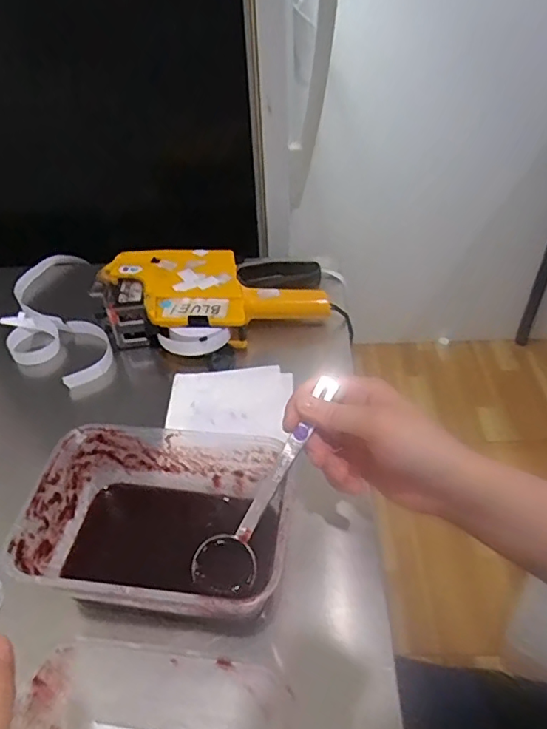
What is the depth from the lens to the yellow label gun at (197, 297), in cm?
57.5
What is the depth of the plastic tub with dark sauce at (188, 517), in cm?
37.8
